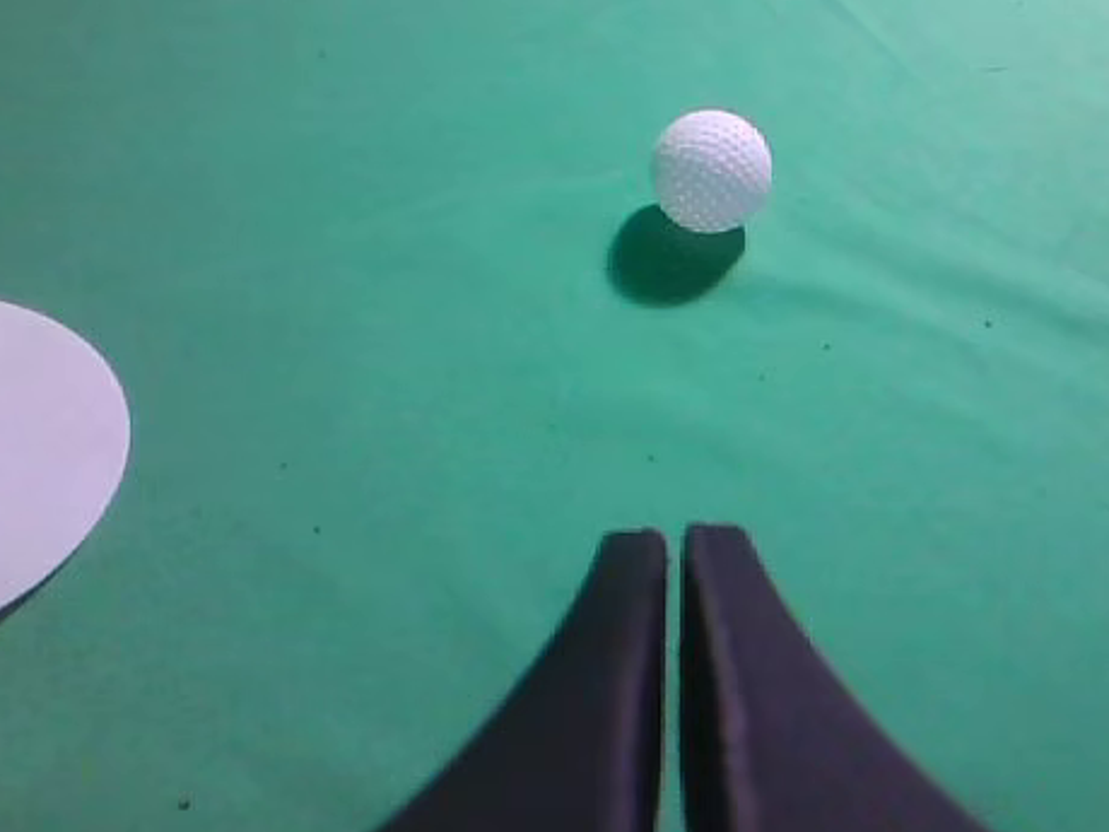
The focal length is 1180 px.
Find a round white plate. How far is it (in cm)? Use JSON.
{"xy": [10, 418], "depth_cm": 32.6}
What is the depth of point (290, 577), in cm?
30.1
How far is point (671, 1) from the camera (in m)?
0.50
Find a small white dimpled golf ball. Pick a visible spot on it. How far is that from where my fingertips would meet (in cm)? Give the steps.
Where the fingertips would meet: pixel (683, 618), depth ~ 12.0 cm
Small white dimpled golf ball: pixel (712, 153), depth ~ 36.8 cm
Ahead = object depth - fingertip depth = 36.8 - 12.0 = 24.8 cm
Right of the fingertips ~ 1.4 cm
Down from the fingertips ~ -7.9 cm
Straight-line distance = sqrt(ahead**2 + right**2 + down**2) = sqrt(24.8**2 + 1.4**2 + (-7.9)**2) = 26.1 cm
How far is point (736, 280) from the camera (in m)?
0.38
